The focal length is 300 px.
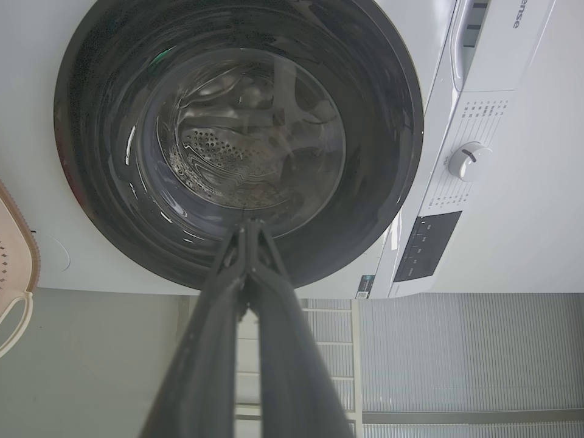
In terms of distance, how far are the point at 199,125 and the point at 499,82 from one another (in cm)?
43.2

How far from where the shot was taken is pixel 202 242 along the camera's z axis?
1.678 feet

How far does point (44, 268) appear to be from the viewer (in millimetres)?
550

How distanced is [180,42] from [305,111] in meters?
0.19

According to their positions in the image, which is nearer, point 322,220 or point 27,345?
point 322,220

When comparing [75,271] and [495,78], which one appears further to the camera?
[75,271]

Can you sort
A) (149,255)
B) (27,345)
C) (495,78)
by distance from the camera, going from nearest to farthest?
(495,78) < (149,255) < (27,345)

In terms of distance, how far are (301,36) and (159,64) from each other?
0.601 ft

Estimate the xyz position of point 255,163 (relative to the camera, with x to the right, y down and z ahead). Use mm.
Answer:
(-64, -95, 508)

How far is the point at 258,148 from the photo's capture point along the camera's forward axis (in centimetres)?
49.2

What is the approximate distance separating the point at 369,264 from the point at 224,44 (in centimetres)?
44.3

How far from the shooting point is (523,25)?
0.39m

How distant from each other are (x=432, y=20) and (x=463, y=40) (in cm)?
5.0

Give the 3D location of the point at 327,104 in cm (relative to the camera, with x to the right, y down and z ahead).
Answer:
(4.8, -15.9, 42.4)

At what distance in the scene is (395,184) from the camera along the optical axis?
44.2cm

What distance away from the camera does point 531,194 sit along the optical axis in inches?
22.93

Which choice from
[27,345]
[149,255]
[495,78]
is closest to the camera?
[495,78]

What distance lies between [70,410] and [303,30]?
3.417ft

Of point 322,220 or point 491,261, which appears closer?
point 322,220

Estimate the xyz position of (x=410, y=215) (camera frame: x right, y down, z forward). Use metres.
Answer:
(0.197, -0.007, 0.532)

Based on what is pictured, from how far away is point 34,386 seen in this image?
61.1 centimetres

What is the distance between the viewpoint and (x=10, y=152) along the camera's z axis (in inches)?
16.05

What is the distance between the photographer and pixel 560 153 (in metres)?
0.53
